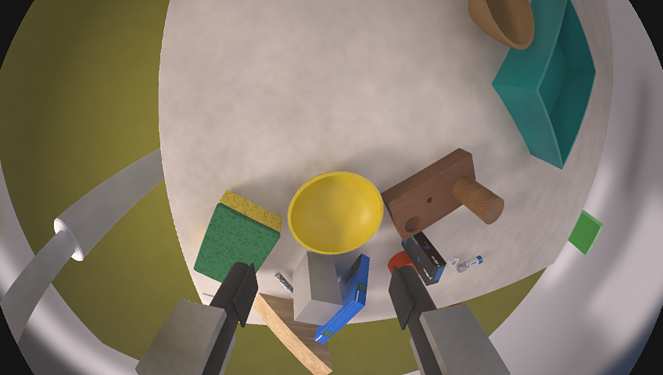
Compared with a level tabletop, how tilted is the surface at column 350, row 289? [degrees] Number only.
68
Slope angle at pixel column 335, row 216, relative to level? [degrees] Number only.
0
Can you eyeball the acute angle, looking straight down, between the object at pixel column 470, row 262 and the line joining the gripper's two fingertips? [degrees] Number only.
11
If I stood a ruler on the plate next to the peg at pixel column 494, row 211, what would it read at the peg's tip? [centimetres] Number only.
5
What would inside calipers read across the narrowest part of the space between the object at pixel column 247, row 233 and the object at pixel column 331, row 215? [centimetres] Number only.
1
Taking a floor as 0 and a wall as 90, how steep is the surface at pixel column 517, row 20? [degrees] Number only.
64
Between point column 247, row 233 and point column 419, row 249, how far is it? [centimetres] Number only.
17
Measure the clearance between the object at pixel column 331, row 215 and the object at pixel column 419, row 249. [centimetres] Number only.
5
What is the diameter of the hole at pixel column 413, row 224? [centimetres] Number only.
2
